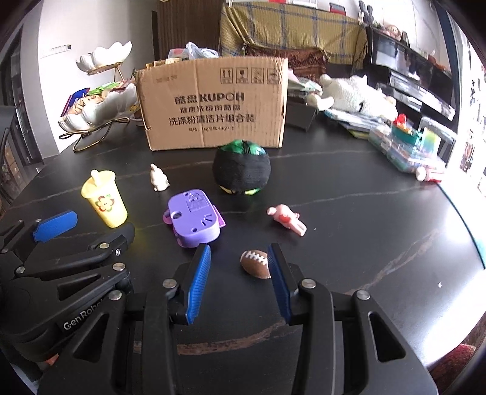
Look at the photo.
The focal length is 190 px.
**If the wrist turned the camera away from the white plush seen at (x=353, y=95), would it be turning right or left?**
Left

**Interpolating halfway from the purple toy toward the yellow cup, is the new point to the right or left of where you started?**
Left

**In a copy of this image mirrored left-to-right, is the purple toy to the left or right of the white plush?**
Right

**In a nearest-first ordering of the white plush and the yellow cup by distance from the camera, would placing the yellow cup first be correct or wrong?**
Correct

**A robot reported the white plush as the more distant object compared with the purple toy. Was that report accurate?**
Yes

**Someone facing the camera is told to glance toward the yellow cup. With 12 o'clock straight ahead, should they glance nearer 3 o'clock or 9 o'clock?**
3 o'clock

